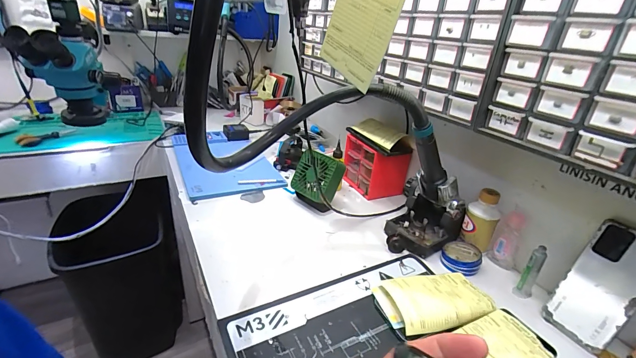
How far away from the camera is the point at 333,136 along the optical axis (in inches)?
39.43

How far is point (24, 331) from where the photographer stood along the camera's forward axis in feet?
0.851

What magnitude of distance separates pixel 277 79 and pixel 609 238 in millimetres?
921

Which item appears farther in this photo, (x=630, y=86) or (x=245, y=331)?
(x=245, y=331)

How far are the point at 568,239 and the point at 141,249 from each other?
995mm

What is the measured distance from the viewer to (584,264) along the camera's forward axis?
422mm

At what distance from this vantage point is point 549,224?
49.3 cm

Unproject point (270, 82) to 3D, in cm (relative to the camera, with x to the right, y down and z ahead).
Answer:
(-16.5, -33.4, 110.4)

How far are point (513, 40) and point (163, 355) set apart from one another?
4.486 feet

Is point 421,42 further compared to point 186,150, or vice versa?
point 186,150

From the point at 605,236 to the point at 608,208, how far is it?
40 mm

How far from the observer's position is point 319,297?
45.8 cm

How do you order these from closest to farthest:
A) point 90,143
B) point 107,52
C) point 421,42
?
point 421,42, point 90,143, point 107,52

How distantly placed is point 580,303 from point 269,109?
3.045ft

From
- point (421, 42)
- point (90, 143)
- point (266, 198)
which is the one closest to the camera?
point (421, 42)

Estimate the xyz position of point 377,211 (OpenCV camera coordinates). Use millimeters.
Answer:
(126, 68, 672)

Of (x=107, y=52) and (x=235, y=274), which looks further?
(x=107, y=52)

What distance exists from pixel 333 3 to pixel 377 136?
282 mm

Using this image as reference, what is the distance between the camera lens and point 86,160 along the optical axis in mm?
845

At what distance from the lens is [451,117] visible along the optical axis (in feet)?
1.559

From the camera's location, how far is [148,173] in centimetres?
93.1

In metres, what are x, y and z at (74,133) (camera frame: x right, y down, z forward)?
(-0.678, -0.127, 0.892)

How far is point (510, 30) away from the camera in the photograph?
14.80 inches
